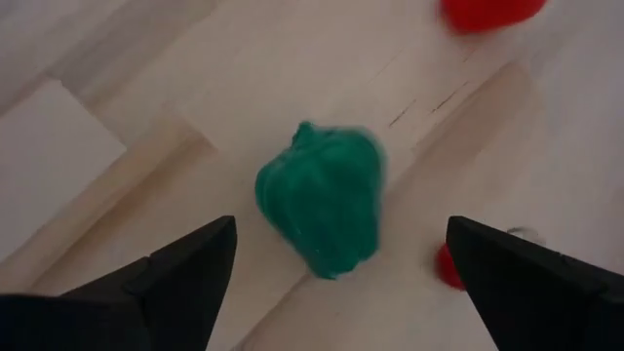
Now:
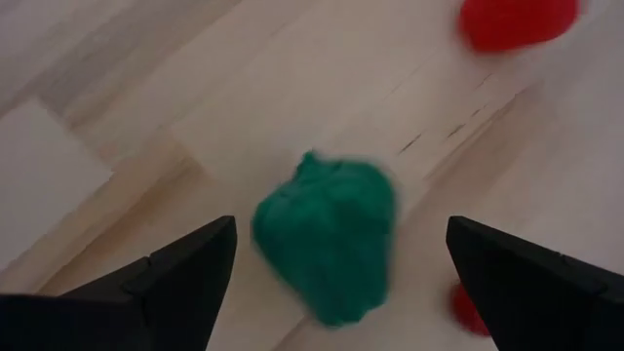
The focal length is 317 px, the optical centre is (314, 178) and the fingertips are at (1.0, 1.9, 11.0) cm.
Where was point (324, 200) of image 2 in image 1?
[318, 162]
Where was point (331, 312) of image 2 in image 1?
[326, 266]
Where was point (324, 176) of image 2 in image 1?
[318, 141]
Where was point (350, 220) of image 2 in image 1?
[342, 179]
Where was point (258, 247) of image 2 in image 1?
[261, 210]
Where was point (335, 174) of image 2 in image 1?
[329, 138]
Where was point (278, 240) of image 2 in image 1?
[278, 201]
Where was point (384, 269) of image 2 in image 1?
[373, 224]
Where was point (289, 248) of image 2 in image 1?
[288, 204]
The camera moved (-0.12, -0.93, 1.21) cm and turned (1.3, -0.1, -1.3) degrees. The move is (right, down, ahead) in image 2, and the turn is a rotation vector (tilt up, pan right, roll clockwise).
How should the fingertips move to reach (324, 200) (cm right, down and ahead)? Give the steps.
In image 1: (318, 162)
Lens distortion: small
Corrected for the turn = (318, 162) rotated by (-1.3, 0.1, 1.3) degrees = (319, 169)
Shift in y = 169 - 200 = -31 px
Pixels from centre = 169 - 178 = -9 px
Depth = (focal length × move down - pixels from centre × move ahead) / shift = (317 × (-0.93) - (-9) × 1.21) / (-31) = (-294.81 - (-10.89)) / (-31) = -283.92 / (-31) = 9.2 cm
Right of the camera = (x - centre x) × depth / focal length = (324 - 314) × 9.2 / 317 = 0.3 cm
Down from the camera = (y - centre y) × depth / focal length = (200 - 178) × 9.2 / 317 = 0.6 cm
From the fingertips = (right, down, depth) - fingertips = (0.3, 0.6, 9.2) - (1.0, 1.9, 11.0) = (-0.7, -1.3, -1.8) cm
Between the fingers? maybe
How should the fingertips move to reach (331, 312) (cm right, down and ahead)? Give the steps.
In image 1: (326, 266)
Lens distortion: small
Corrected for the turn = (326, 266) rotated by (-1.3, 0.1, 1.3) degrees = (325, 274)
Shift in y = 274 - 312 = -38 px
Pixels from centre = 274 - 178 = 96 px
Depth = (focal length × move down - pixels from centre × move ahead) / shift = (317 × (-0.93) - 96 × 1.21) / (-38) = (-294.81 - 116.16) / (-38) = -410.97 / (-38) = 10.8 cm
Right of the camera = (x - centre x) × depth / focal length = (331 - 314) × 10.8 / 317 = 0.6 cm
Down from the camera = (y - centre y) × depth / focal length = (312 - 178) × 10.8 / 317 = 4.6 cm
From the fingertips = (right, down, depth) - fingertips = (0.6, 4.6, 10.8) - (1.0, 1.9, 11.0) = (-0.4, 2.7, -0.2) cm
Between the fingers? no
